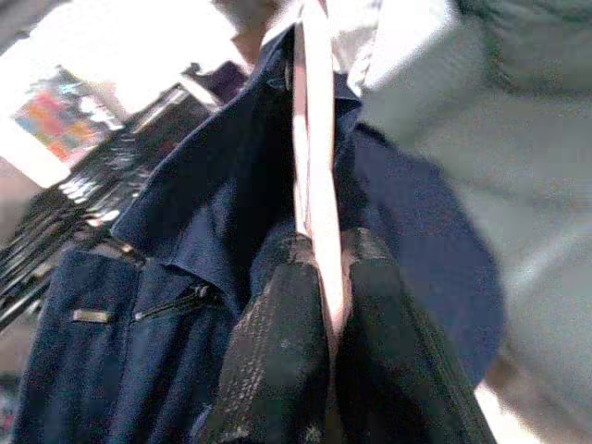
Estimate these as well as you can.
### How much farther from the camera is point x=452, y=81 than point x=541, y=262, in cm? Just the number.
38.8

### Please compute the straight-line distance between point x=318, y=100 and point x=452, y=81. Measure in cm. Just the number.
95.4

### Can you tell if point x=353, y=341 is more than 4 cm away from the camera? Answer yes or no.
Yes.

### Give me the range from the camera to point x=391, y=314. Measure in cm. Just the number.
6.2

